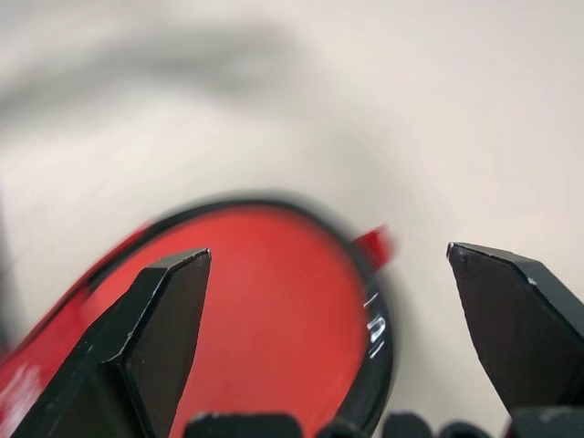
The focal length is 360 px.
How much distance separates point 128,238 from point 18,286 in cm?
8.1

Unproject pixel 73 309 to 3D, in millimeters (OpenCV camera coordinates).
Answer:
(-123, 52, 206)

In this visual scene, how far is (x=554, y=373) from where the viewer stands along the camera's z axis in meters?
0.063

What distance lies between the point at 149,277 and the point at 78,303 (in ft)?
0.545

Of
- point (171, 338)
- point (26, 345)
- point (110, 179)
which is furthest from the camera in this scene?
point (110, 179)

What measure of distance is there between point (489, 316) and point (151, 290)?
7.5 centimetres

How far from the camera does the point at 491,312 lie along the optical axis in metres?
0.081

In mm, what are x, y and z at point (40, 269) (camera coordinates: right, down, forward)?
(-169, 35, 244)

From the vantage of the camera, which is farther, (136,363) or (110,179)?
(110,179)

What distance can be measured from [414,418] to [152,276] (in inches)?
2.16

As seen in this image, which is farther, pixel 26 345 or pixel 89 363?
pixel 26 345

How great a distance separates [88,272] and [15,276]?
6.2 centimetres

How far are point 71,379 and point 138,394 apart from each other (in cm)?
1.1

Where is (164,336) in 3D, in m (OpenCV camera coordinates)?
(-0.024, 0.023, 0.070)

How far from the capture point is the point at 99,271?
0.215 m

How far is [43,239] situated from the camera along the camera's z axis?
0.257m

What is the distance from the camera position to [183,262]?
0.085 m

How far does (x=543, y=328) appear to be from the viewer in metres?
0.066

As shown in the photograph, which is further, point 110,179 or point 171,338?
point 110,179

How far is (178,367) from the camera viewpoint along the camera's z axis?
0.076 metres

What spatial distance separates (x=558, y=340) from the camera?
62 millimetres

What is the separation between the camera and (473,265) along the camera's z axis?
9.0 centimetres

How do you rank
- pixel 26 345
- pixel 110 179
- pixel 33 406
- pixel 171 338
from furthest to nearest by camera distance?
pixel 110 179, pixel 26 345, pixel 171 338, pixel 33 406
